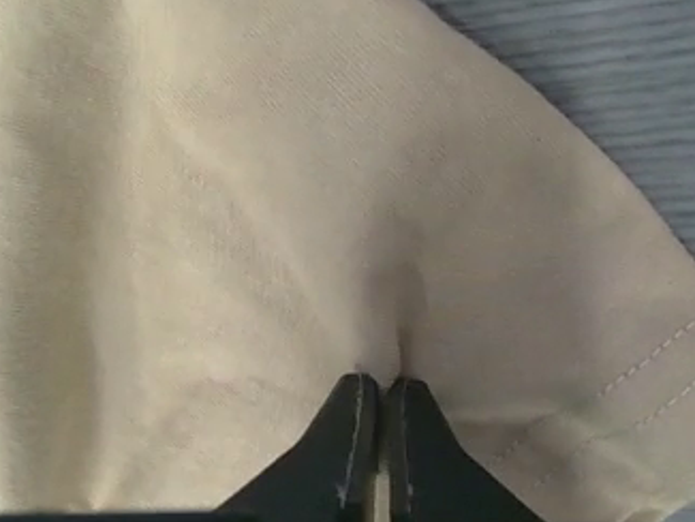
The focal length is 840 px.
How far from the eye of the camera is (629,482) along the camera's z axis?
0.133m

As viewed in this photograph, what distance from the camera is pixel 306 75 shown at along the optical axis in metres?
0.131

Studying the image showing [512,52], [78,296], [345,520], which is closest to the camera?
[345,520]

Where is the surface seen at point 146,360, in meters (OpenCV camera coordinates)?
(-0.036, 0.018, 0.154)

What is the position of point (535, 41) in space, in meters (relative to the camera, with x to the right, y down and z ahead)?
(0.028, -0.032, 0.124)

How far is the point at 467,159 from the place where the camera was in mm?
128

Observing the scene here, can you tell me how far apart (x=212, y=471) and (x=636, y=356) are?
0.257ft

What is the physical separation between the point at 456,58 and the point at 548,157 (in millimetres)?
20

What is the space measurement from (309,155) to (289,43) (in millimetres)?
17

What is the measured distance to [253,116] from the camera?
0.442 ft

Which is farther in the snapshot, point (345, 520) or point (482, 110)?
point (482, 110)

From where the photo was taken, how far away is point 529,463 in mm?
137

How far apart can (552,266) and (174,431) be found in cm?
7.6

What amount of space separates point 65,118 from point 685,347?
0.107 meters

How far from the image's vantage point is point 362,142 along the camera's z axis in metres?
0.130

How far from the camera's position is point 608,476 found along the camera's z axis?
0.439ft

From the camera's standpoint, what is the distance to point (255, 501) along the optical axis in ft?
0.293

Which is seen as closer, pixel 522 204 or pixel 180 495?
pixel 522 204

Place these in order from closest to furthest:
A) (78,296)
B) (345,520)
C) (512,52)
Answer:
(345,520)
(512,52)
(78,296)

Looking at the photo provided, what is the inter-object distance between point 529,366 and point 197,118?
67 millimetres

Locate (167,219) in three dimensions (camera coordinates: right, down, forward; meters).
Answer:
(-0.030, -0.007, 0.146)

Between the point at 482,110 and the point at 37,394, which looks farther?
the point at 37,394

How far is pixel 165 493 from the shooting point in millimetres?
159
